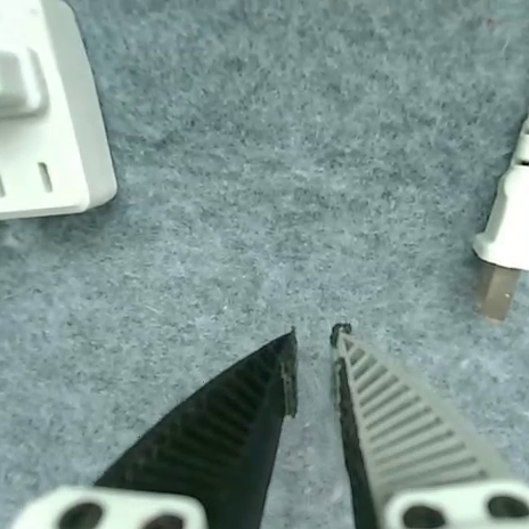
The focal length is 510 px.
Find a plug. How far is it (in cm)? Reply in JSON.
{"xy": [507, 247], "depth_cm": 12.0}
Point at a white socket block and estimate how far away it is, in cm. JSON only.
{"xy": [25, 120], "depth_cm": 11.5}
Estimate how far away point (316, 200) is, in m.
0.139
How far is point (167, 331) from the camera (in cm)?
15.8
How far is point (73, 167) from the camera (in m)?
0.120
